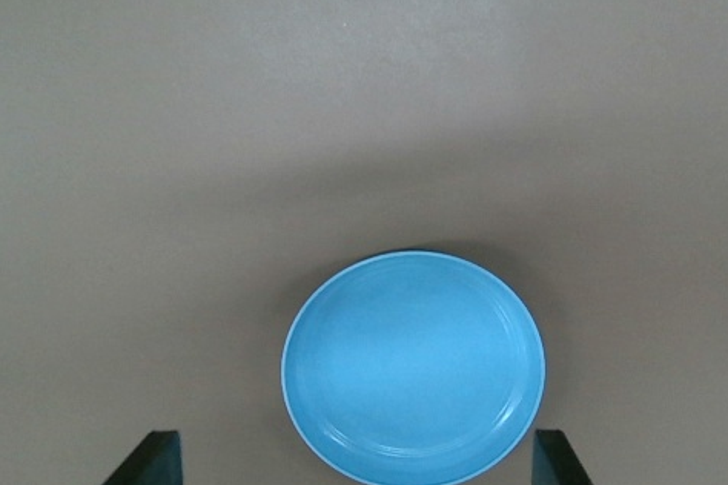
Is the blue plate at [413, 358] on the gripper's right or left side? Easy: right.
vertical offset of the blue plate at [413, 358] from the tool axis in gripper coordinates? Shift 74 millimetres down.
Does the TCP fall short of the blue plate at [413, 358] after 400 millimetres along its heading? No.
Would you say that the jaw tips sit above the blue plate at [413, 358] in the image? No.
